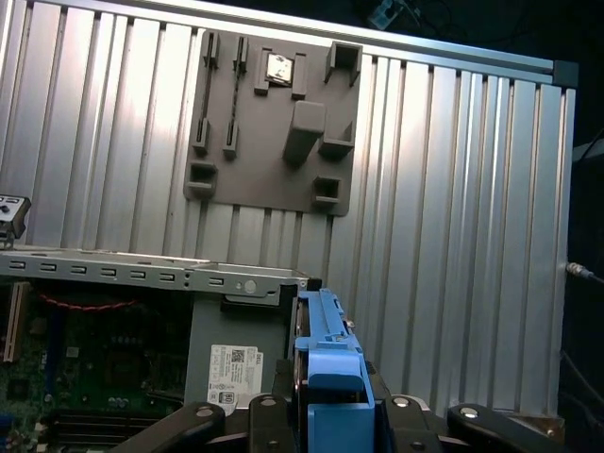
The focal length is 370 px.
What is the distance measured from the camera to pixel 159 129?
18.25 inches

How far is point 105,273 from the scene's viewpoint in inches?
11.09

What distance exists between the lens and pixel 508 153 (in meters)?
0.514

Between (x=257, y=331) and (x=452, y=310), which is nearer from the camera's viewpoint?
(x=257, y=331)

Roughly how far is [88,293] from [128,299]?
31 millimetres

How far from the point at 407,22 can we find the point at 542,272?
47.43 inches

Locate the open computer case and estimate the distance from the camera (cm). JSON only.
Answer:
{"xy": [142, 270], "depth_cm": 28.5}

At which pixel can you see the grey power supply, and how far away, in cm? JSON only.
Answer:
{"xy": [232, 363], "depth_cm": 30.3}

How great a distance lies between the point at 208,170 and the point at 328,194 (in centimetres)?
14.6

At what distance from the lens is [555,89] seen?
0.523m

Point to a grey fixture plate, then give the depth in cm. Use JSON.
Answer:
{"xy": [270, 123], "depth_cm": 46.9}

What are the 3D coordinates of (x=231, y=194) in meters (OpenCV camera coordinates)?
(-0.086, -0.045, 0.459)

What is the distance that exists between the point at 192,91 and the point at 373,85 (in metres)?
0.238

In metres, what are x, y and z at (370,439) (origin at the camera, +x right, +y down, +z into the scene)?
(0.021, 0.063, 0.112)

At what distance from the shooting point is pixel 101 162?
1.488ft

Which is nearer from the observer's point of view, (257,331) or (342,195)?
(257,331)

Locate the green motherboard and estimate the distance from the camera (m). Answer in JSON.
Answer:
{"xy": [94, 377], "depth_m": 0.420}

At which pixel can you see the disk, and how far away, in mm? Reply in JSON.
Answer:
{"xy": [326, 350], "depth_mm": 123}

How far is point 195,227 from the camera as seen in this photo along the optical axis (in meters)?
0.458

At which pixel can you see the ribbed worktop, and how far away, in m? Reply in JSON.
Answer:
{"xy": [453, 188], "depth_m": 0.500}

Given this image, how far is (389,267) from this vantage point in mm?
484

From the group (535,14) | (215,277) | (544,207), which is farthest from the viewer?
(535,14)

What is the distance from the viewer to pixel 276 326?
0.308 meters
